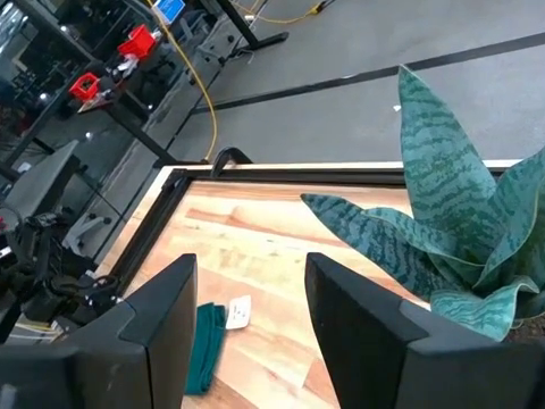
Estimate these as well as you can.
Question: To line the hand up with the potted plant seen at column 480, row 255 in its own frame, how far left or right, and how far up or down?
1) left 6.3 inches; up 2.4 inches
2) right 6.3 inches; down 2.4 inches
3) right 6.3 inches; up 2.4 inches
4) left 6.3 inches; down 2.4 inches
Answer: 2) right 6.3 inches; down 2.4 inches

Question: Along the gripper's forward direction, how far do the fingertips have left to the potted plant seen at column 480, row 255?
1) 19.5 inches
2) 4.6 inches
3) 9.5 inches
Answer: 2) 4.6 inches

